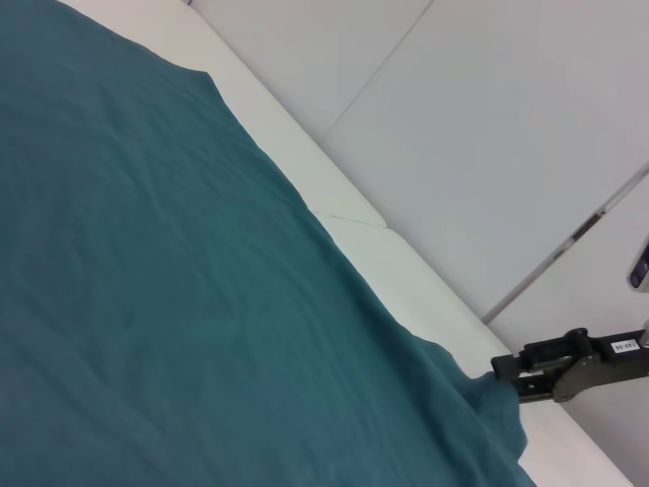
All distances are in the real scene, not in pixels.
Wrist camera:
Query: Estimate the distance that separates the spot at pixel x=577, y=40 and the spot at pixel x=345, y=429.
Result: 587 mm
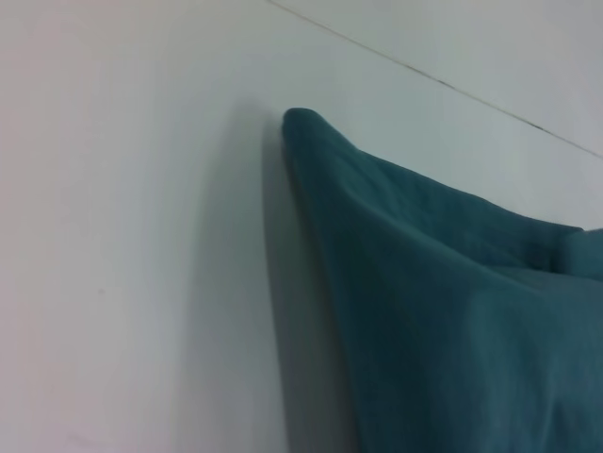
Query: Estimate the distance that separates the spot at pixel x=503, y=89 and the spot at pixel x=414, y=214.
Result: 196 mm
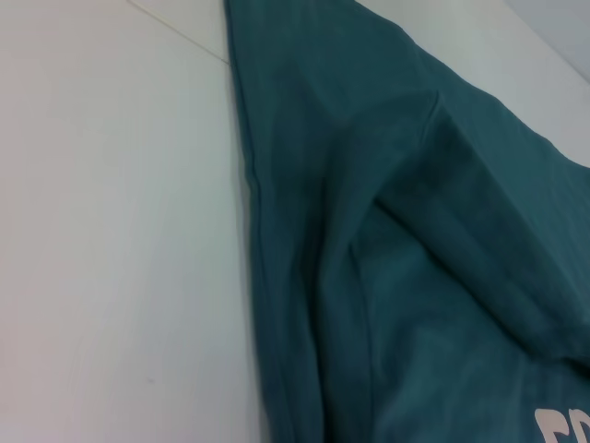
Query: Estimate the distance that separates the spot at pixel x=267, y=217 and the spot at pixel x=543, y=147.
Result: 429 mm
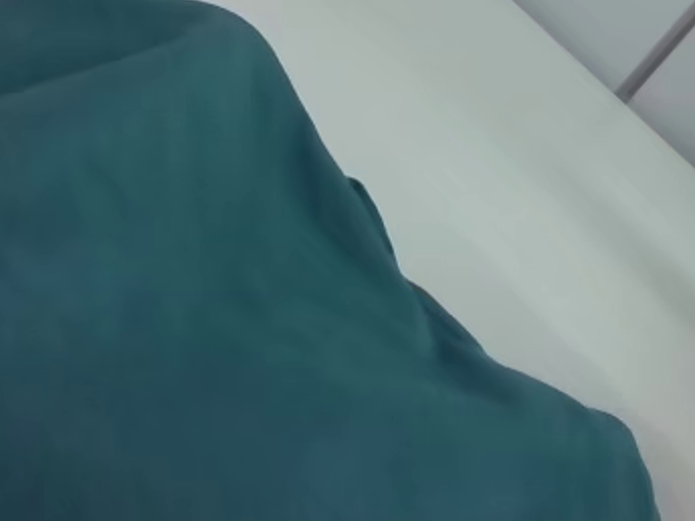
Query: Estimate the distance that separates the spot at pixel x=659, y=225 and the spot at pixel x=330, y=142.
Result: 243 mm
